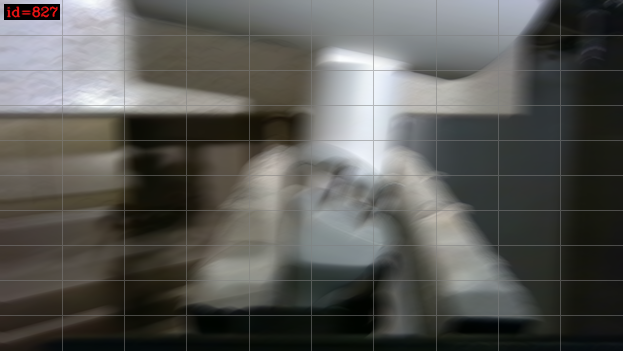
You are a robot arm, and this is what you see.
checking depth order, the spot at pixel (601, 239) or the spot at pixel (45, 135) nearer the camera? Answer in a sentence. Depth-wise, of the spot at pixel (601, 239) and the spot at pixel (45, 135), the nearer is the spot at pixel (45, 135).
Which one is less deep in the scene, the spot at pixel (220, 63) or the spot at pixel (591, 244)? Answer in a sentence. In this photo, of the spot at pixel (220, 63) and the spot at pixel (591, 244), the one closer to the camera is the spot at pixel (220, 63).
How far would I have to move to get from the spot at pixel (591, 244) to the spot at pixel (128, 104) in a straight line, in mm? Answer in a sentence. The distance from the spot at pixel (591, 244) to the spot at pixel (128, 104) is 1298 mm.
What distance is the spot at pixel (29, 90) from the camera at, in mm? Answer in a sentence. The estimated depth of the spot at pixel (29, 90) from the camera is 133 mm.
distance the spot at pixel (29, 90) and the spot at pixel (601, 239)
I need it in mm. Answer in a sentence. The 3D distance between the spot at pixel (29, 90) and the spot at pixel (601, 239) comes to 1325 mm.
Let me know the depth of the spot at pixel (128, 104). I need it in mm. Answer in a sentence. Relative to the camera, the spot at pixel (128, 104) sits at a depth of 154 mm.
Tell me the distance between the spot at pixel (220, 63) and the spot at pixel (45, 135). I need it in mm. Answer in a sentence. The Euclidean distance from the spot at pixel (220, 63) to the spot at pixel (45, 135) measures 845 mm.
